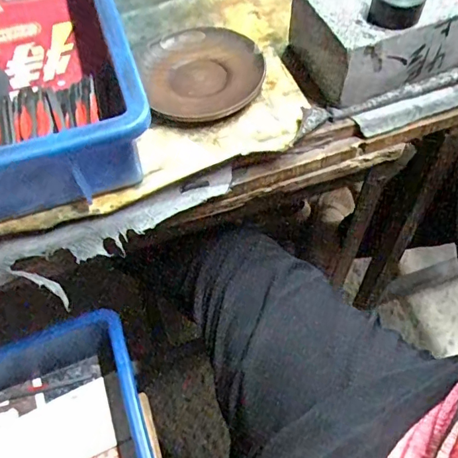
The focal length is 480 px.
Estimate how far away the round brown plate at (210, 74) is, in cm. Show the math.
Edges: (140, 74), (265, 74)
True size ≈ 11.0 cm
Size in the image = 265 - 140 = 125 px
Depth = focal length × true size / size in the image = 480 × 11.0 / 125 = 42.2 cm
